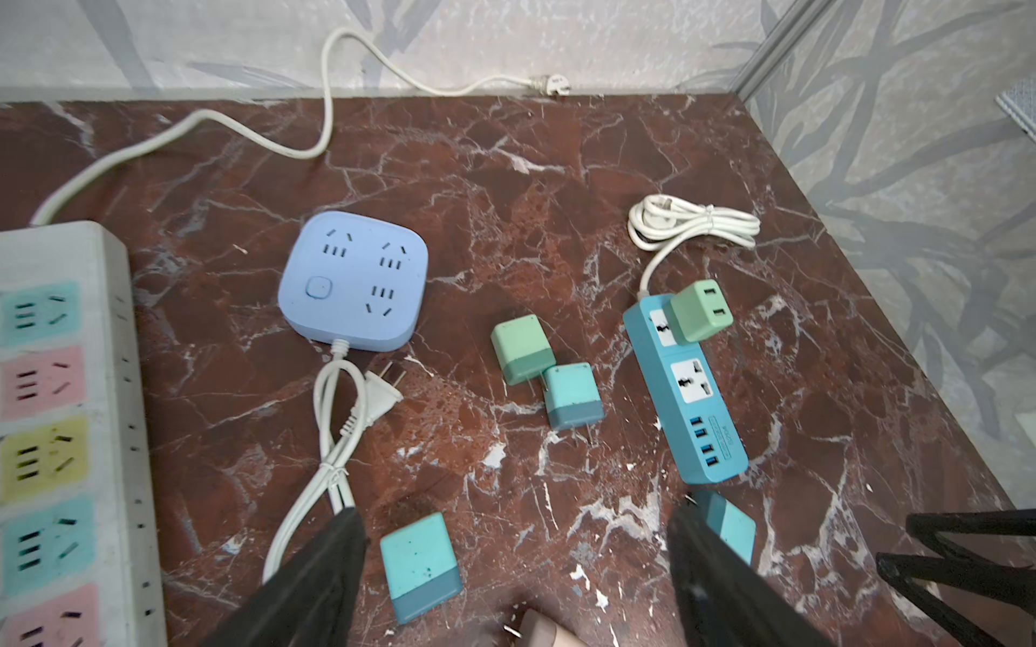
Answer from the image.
1. If the teal plug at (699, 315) were pushed directly away from the centre of the photo, which way would it move in the image, left or right? Answer in JSON.
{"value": "right"}
2. Where should a highlight box go to cover the teal plug, right or left? Answer in JSON.
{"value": "right"}
3. If a horizontal line sweeps up the photo from its bottom edge, which would it touch first, the teal power strip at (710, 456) or the teal plug? Answer in JSON.
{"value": "the teal power strip"}
